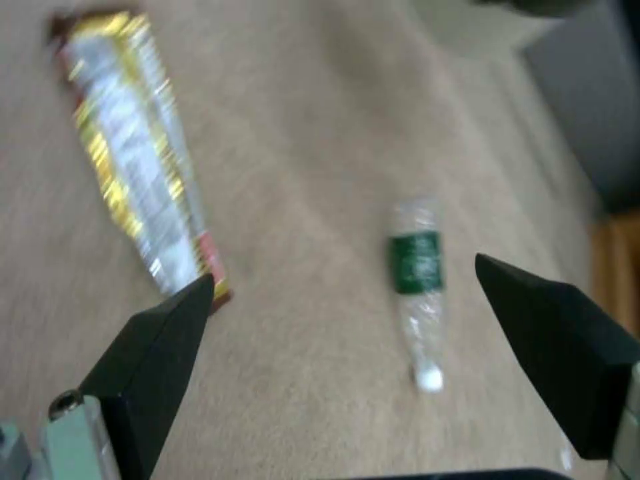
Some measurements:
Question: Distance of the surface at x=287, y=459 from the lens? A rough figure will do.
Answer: Somewhere near 306 mm.

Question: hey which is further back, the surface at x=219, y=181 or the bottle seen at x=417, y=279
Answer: I think the bottle seen at x=417, y=279.

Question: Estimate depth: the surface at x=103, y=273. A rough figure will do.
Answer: 244 mm.

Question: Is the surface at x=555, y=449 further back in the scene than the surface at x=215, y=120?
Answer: yes

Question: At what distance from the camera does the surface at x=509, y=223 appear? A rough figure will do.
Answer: 659 mm from the camera.

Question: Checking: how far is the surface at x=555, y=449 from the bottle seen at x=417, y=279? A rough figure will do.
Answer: The distance is about 484 mm.

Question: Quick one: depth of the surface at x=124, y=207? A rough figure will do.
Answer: The depth is 249 mm.

